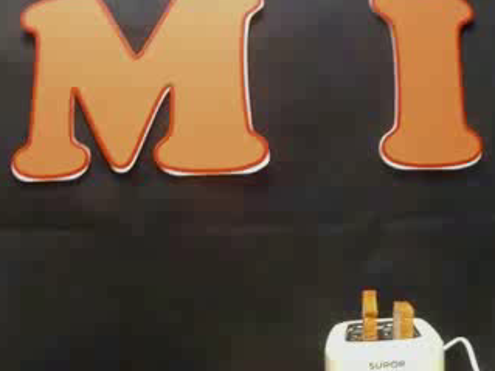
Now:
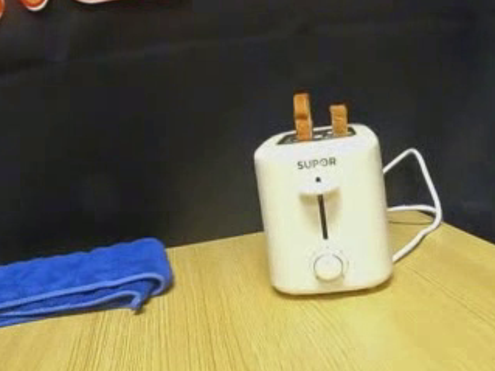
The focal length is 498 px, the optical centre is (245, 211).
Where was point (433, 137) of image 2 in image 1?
[483, 326]
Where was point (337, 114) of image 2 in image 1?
[402, 310]
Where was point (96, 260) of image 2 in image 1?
out of view
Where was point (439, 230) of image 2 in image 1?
out of view
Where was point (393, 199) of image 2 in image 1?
out of view
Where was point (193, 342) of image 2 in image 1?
out of view
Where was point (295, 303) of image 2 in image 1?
out of view
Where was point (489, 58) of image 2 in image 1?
out of view
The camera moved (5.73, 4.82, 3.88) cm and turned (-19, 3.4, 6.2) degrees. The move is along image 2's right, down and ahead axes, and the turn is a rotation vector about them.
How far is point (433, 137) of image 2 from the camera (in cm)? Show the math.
Same point in image 1: (483, 326)
Lens distortion: too large to triangulate
Depth by eye ≈ 77.4 cm
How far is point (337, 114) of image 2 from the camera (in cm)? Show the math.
Same point in image 1: (402, 310)
Lens distortion: too large to triangulate
Depth by eye ≈ 56.5 cm
